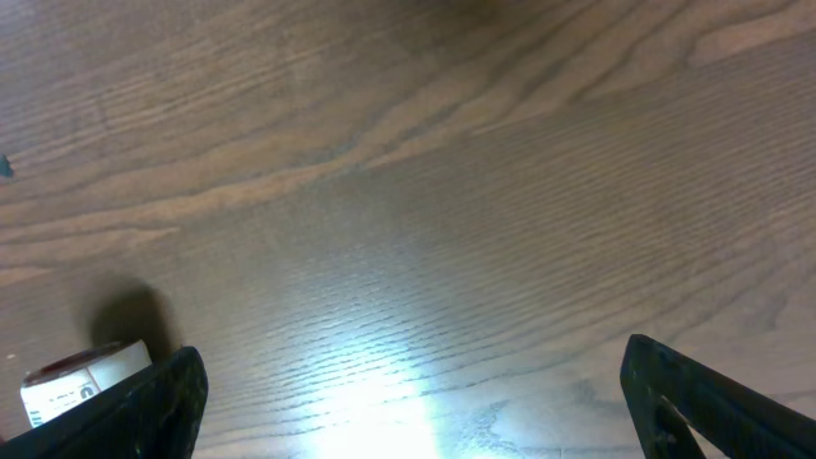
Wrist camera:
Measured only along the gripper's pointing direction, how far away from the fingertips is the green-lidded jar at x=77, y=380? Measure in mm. 106mm
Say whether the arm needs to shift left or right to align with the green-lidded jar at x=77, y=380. Left
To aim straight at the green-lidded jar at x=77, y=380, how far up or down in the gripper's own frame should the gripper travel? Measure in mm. Down by 108mm
